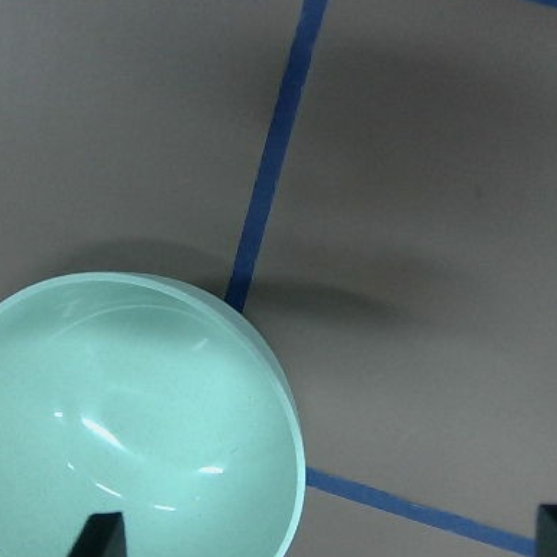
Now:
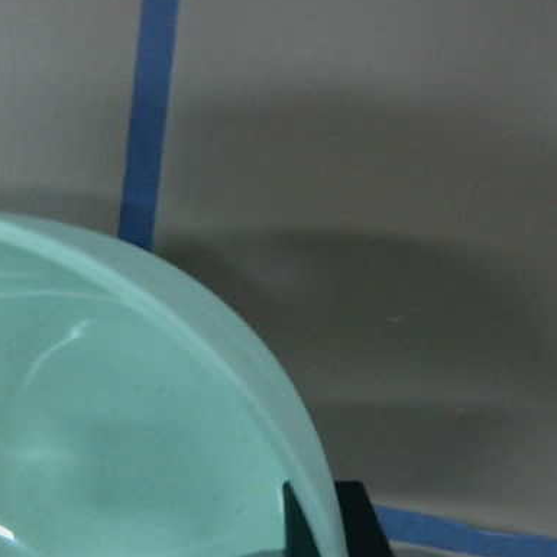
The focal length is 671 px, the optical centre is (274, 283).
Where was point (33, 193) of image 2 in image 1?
[174, 277]
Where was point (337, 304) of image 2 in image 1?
[341, 364]
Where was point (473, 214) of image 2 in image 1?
[424, 327]
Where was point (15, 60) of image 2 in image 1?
[174, 202]
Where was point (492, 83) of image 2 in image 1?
[444, 257]
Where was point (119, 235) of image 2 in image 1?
[220, 307]
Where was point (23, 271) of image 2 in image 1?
[169, 327]
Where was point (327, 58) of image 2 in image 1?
[353, 229]
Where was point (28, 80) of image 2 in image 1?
[180, 214]
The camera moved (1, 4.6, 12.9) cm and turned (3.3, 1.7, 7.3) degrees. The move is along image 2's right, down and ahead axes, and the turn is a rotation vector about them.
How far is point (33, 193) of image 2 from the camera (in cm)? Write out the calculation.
Same point in image 1: (174, 277)
Lens distortion: small
With the camera's turn undone = (174, 277) rotated by (-3.3, -1.7, -7.3) degrees = (156, 330)
Shift in y = 330 - 193 = 137 px
Pixels from centre = 330 - 283 = 47 px
Depth = (focal length · move down - pixels from centre · move ahead) / shift = (671 · 4.6 - 47 · 12.9) / 137 = (3086.6 - 606.3) / 137 = 2480.3 / 137 = 18.1 cm
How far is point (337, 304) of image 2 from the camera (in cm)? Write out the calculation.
Same point in image 1: (341, 364)
Lens distortion: small
With the camera's turn undone = (341, 364) rotated by (-3.3, -1.7, -7.3) degrees = (334, 395)
Shift in y = 395 - 304 = 91 px
Pixels from centre = 395 - 283 = 112 px
Depth = (focal length · move down - pixels from centre · move ahead) / shift = (671 · 4.6 - 112 · 12.9) / 91 = (3086.6 - 1444.8) / 91 = 1641.8 / 91 = 18.0 cm
